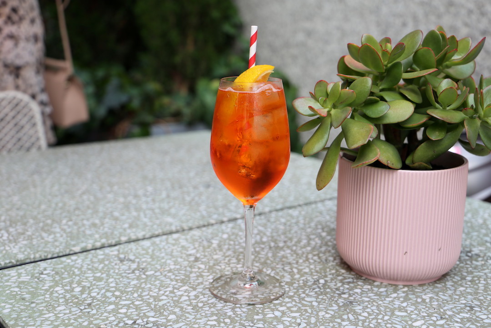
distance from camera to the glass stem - 741 millimetres
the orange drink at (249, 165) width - 72 millimetres
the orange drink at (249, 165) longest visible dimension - 226 millimetres
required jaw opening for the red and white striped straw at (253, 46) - 6 millimetres
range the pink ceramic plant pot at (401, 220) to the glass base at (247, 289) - 164 millimetres
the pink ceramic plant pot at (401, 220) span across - 129 millimetres
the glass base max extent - 73 millimetres
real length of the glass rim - 60 millimetres
